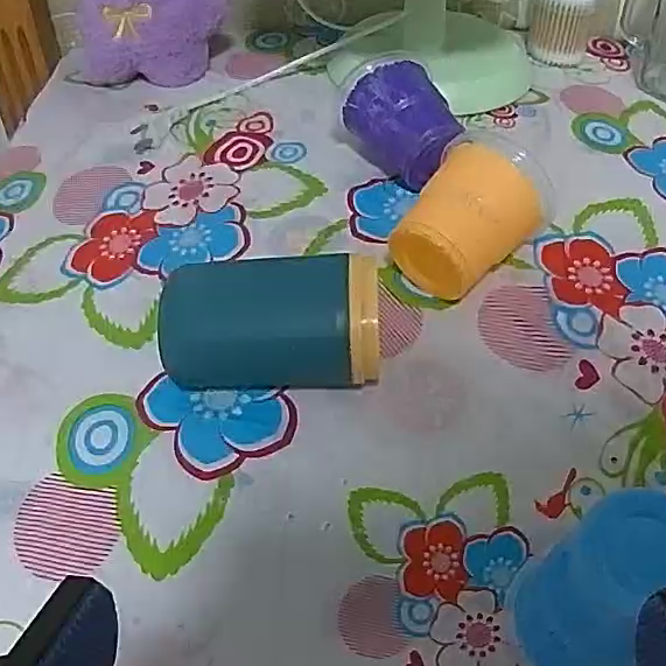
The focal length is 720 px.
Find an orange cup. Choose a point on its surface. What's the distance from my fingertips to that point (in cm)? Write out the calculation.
Where the fingertips would meet: at (368, 573), depth ≈ 13.1 cm
Orange cup: at (483, 203), depth ≈ 38.3 cm
Ahead = object depth − fingertip depth = 38.3 − 13.1 = 25.2 cm
Right of the fingertips ≈ 6.3 cm
Down from the fingertips ≈ -13.5 cm
Straight-line distance = √(ahead² + right² + down²) = √(25.2² + 6.3² + (-13.5)²) = 29.3 cm
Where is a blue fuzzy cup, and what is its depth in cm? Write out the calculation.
Position in the image: (237, 324)
Opposite edges: (157, 324), (378, 320)
Apparent size = √((378 − 157)² + (324 − 320)²) = 221 px
True size ≈ 10.9 cm
Distance from the camera = focal length × true size ÷ apparent size = 720 × 10.9 ÷ 221 = 35.5 cm
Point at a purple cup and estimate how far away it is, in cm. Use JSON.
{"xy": [399, 119], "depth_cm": 44.5}
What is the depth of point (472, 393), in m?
0.375
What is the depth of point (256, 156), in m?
0.503
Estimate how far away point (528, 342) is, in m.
0.396
